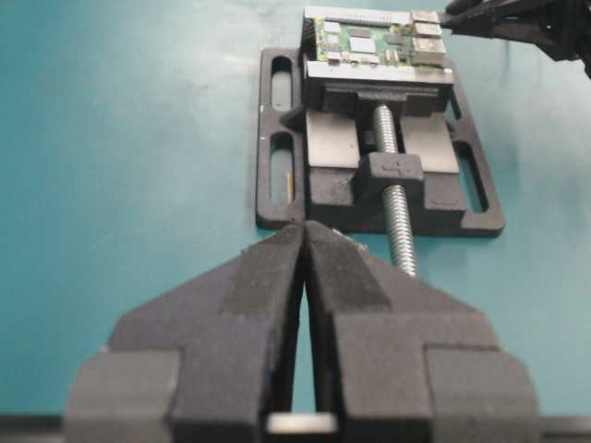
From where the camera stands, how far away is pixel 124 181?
399 millimetres

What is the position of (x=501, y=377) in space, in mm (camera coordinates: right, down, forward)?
(26, 19, 69)

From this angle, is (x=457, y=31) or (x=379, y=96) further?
(x=457, y=31)

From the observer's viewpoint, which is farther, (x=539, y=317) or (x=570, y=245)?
(x=570, y=245)

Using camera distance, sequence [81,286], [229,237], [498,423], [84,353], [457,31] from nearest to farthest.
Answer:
[498,423]
[84,353]
[81,286]
[229,237]
[457,31]

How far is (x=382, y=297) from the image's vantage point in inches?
3.54

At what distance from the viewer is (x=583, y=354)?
1.118 feet

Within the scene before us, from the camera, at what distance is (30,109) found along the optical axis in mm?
438

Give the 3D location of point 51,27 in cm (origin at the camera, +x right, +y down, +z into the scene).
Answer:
(-20.4, -16.6, 50.9)

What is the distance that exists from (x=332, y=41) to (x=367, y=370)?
384 mm

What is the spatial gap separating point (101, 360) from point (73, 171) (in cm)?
35.4

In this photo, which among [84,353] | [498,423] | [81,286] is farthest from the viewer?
[81,286]

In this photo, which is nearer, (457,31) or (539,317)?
(539,317)

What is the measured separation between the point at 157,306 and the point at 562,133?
46.3 cm

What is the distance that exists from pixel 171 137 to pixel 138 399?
378mm

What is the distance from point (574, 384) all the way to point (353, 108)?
222mm

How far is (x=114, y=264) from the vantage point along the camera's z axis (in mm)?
354

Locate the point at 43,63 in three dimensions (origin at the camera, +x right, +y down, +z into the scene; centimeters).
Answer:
(-19.6, -12.6, 47.6)

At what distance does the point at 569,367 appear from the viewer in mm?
334

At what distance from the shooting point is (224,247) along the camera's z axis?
369 mm

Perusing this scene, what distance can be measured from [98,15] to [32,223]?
24.5cm

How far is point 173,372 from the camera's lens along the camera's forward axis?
70mm

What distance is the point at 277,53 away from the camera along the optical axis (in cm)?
49.5
